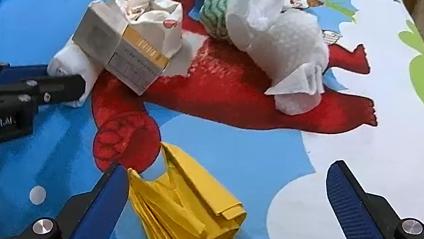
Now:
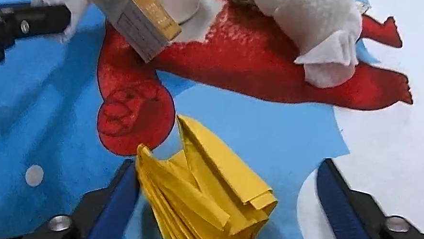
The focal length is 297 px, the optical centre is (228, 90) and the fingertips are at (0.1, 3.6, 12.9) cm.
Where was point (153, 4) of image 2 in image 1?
[143, 40]
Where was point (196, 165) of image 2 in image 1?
[178, 184]
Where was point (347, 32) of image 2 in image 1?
[313, 64]
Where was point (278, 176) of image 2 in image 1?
[248, 193]
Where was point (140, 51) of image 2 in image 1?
[132, 84]
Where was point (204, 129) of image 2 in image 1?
[185, 154]
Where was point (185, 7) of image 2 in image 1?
[171, 42]
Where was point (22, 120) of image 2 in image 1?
[24, 146]
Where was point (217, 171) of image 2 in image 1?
[195, 189]
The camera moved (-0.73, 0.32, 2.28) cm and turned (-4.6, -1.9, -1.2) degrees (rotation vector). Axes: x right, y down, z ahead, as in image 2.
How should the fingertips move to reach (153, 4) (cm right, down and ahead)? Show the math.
In image 1: (143, 40)
Lens distortion: too large to triangulate
Estimated depth ≈ 16.0 cm
Right of the camera ≈ -4.2 cm
Down from the camera ≈ -4.9 cm
From the fingertips = (right, down, depth) − fingertips = (-4.2, -4.9, 16.0) − (0.1, 3.6, 12.9) = (-4.3, -8.5, 3.1) cm
Between the fingers? no
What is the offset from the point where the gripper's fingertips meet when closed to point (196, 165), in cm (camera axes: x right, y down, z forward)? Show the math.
In image 1: (178, 184)
Lens distortion: small
Corrected for the turn = (178, 184) rotated by (4.6, 1.9, 1.2) degrees = (187, 157)
Shift in x = 187 − 196 = -9 px, too small to triangulate
Estimated depth ≈ 11.2 cm
Right of the camera = (x − centre x) × depth ÷ focal length = (196 − 228) × 11.2 ÷ 297 = -1.2 cm
Down from the camera = (y − centre y) × depth ÷ focal length = (165 − 90) × 11.2 ÷ 297 = 2.8 cm
From the fingertips = (right, down, depth) − fingertips = (-1.2, 2.8, 11.2) − (0.1, 3.6, 12.9) = (-1.3, -0.8, -1.7) cm
Between the fingers? maybe
